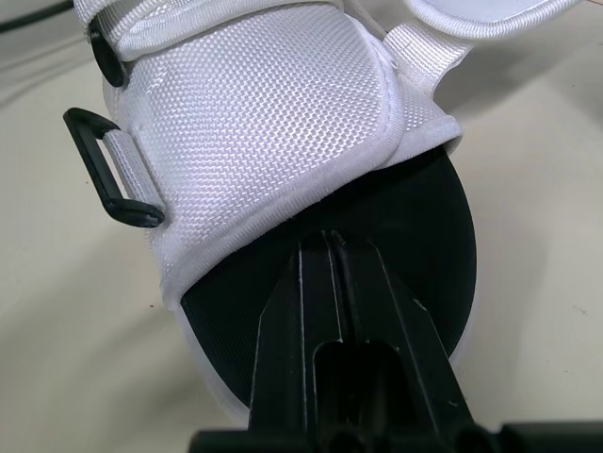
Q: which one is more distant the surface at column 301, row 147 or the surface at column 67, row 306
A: The surface at column 67, row 306
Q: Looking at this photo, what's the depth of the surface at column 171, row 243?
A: About 0.093 metres
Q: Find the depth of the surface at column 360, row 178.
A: About 0.104 metres
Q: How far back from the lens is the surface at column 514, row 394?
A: About 0.093 metres
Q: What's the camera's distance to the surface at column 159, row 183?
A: About 0.096 metres
